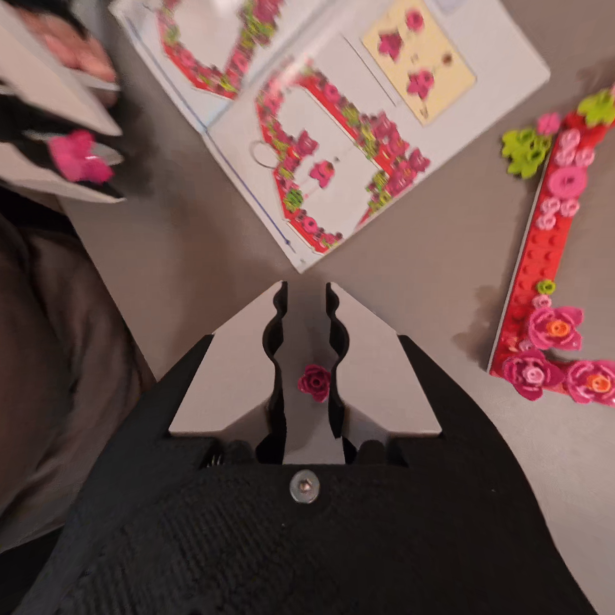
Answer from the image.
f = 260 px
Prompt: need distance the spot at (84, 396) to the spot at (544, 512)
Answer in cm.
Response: ~34.7cm

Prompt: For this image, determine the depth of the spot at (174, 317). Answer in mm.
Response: ~198mm

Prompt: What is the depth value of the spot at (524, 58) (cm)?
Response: ~13.7cm

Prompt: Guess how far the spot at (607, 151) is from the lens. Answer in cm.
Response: ~13.2cm

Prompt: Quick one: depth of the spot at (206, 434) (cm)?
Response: ~6.3cm

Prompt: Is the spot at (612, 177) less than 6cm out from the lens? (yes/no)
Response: no

